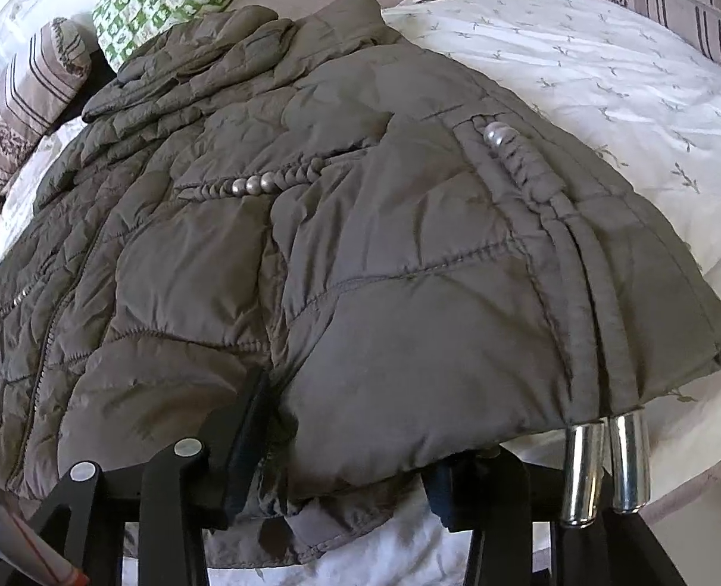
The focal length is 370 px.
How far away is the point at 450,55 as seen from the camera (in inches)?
11.27

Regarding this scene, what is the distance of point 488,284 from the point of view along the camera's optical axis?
0.088 metres

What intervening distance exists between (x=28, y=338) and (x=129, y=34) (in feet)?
2.095

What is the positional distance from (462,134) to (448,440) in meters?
0.117

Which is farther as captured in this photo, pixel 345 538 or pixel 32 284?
pixel 32 284

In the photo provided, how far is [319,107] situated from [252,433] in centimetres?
20.2

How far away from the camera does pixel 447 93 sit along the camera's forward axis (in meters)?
0.165

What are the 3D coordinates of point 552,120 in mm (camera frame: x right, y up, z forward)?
(120, 104, 184)

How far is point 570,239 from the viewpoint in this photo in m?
0.084

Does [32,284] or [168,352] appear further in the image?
[32,284]

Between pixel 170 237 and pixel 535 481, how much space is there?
17.8 centimetres

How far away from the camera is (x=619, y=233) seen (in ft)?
0.270

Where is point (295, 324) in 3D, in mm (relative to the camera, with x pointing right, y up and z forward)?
(-22, -11, 121)

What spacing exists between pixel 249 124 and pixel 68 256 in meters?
0.169

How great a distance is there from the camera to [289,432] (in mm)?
91

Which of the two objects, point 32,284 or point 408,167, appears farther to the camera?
point 32,284

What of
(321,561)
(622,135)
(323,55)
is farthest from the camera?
(323,55)

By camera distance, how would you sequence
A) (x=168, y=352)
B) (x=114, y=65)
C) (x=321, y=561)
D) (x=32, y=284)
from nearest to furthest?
(x=321, y=561), (x=168, y=352), (x=32, y=284), (x=114, y=65)

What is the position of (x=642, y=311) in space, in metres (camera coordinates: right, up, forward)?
(0.072, -0.005, 0.073)

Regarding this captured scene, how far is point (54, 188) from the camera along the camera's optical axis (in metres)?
0.325

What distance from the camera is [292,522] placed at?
81mm

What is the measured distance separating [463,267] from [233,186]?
0.471ft

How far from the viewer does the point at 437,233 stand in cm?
10.4
